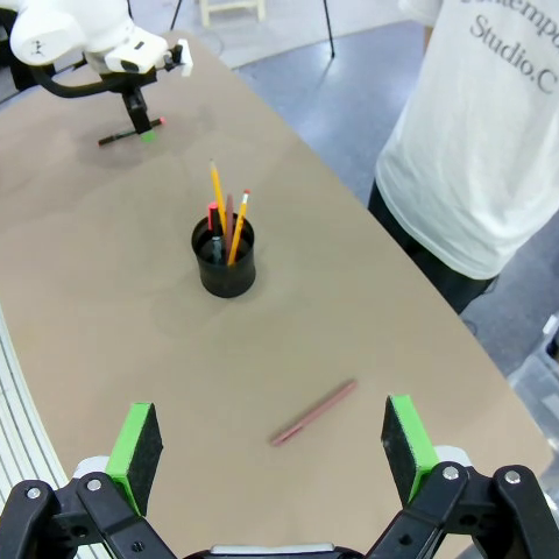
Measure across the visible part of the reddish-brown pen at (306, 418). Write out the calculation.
Real size ≈ 13.9 cm
Opposite edges: (272, 445), (355, 381)
Size in pixels = √((355 - 272)² + (445 - 381)²) = 105 px
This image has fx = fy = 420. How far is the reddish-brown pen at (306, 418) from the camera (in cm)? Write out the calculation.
Distance = focal length · real size / size in pixels = 420 · 13.9 / 105 = 55.6 cm
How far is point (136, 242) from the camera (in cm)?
64.8
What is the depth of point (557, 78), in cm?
38.4
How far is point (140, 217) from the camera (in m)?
0.67
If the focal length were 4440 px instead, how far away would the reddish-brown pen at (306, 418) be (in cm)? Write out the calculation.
Distance = focal length · real size / size in pixels = 4440 · 13.9 / 105 = 587.8 cm
